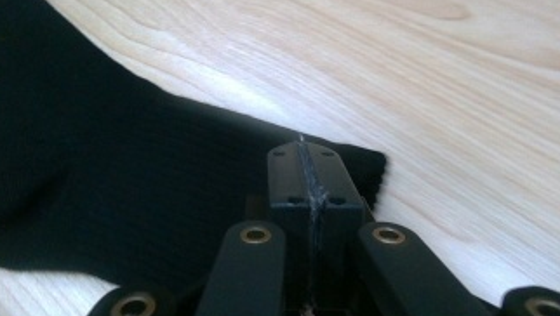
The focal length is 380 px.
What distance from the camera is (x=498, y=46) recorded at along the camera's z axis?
0.169 metres

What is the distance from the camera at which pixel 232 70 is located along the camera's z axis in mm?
164

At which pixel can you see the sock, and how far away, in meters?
[68,151], 0.136 meters

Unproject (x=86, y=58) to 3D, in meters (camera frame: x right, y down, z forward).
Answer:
(-0.087, -0.045, 0.166)

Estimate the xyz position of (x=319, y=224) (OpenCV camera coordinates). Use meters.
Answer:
(0.008, 0.014, 0.079)

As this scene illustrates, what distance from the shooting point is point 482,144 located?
149 millimetres

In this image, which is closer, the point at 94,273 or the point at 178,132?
the point at 94,273

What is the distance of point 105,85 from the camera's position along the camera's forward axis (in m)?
0.159

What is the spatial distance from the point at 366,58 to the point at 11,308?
0.165 m

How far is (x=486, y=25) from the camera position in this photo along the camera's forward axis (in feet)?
0.571

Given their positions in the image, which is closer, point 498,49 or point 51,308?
point 51,308

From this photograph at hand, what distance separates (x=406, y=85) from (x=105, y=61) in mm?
131

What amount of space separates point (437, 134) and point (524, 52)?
0.059 meters

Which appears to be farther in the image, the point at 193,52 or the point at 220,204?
the point at 193,52

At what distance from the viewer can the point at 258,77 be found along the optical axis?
0.533 ft

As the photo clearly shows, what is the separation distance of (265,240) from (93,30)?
0.506 ft

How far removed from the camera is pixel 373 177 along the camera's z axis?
5.31 inches

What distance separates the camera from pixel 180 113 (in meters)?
0.147
